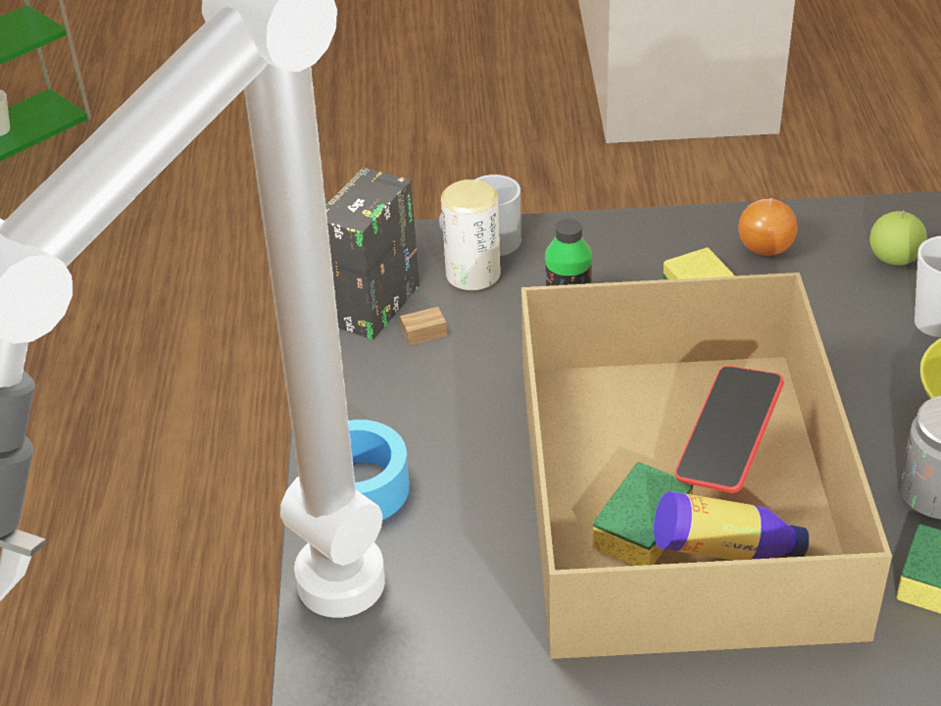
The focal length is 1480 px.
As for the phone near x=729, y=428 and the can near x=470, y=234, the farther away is the can.
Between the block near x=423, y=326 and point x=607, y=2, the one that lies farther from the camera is point x=607, y=2.
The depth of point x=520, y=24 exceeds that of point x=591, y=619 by 2.2 m.
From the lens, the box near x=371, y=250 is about 1.7 m away.
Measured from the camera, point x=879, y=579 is 1.3 m away.
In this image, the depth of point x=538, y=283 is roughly 1.8 m.
